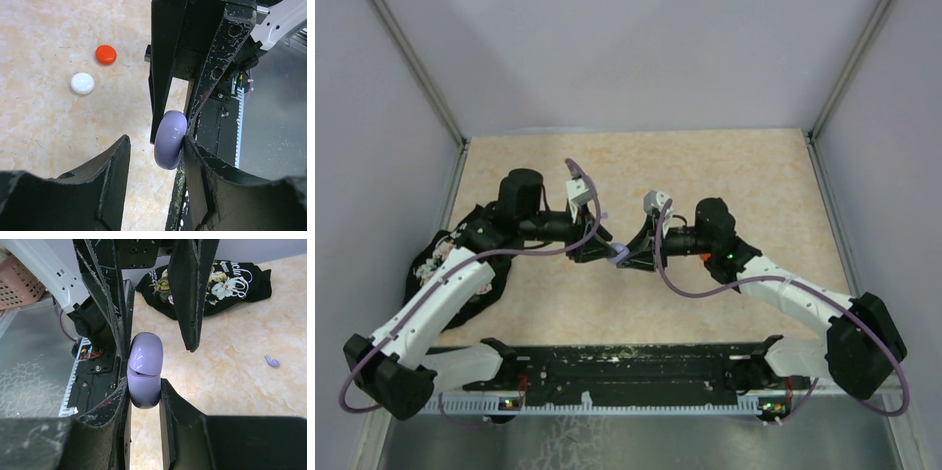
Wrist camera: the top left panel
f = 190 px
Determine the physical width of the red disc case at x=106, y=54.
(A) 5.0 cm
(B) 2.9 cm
(A) 5.0 cm

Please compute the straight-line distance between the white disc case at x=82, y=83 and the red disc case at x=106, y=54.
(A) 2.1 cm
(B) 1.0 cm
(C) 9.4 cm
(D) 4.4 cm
(C) 9.4 cm

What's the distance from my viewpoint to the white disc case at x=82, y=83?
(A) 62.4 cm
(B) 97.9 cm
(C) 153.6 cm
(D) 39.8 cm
(D) 39.8 cm

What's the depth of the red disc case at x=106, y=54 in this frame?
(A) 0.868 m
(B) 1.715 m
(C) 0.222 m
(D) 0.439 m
(D) 0.439 m

